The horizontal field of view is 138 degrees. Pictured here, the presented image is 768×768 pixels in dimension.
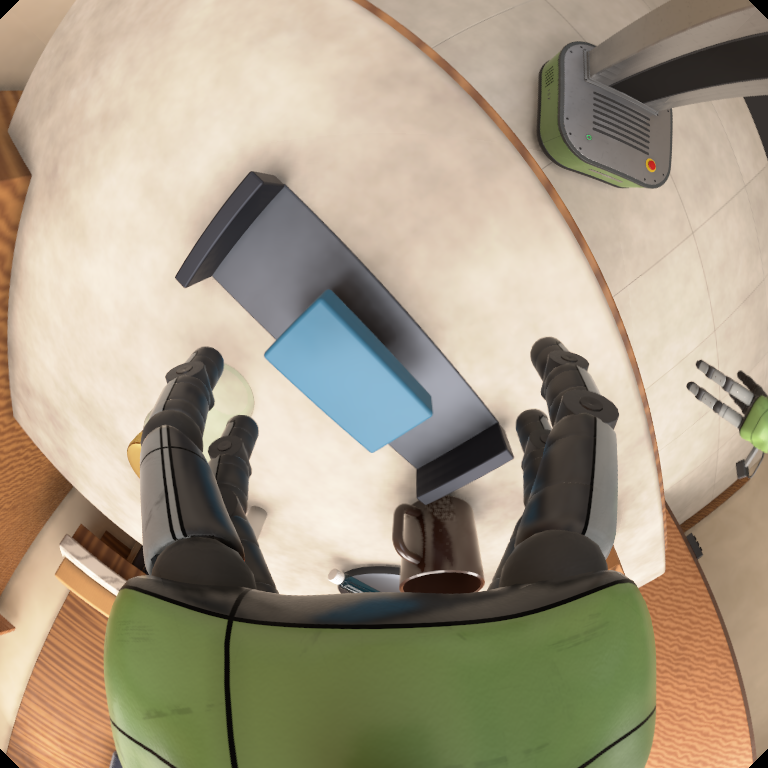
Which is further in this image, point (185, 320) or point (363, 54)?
point (185, 320)

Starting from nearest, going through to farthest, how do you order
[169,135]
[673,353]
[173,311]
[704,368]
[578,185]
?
[169,135] → [173,311] → [704,368] → [578,185] → [673,353]

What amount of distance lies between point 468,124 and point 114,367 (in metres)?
0.439

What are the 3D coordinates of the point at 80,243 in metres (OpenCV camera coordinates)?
(-0.334, -0.155, 0.213)

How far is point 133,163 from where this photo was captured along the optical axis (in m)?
0.177

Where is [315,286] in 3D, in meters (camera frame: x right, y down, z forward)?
(-0.053, -0.075, 0.235)

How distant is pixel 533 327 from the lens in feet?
0.789

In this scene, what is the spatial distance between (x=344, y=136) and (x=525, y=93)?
113.6 cm

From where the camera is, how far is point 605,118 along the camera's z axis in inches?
21.55

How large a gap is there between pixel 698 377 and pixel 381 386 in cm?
205.7

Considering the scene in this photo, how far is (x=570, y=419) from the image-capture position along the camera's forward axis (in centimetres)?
7.0

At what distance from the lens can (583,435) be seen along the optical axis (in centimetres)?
6.2

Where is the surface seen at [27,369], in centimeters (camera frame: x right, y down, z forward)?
(-64.3, -2.6, 31.4)

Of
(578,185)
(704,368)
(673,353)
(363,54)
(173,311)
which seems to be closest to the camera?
(363,54)

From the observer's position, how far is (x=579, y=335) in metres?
0.239

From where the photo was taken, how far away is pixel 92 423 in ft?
1.153

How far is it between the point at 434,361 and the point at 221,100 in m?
0.285

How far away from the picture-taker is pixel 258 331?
260 mm

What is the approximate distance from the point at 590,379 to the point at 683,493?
3.043 meters

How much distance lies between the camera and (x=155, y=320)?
258 mm

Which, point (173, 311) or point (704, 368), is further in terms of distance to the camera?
point (704, 368)

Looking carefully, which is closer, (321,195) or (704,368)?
(321,195)

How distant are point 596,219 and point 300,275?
1.246 meters
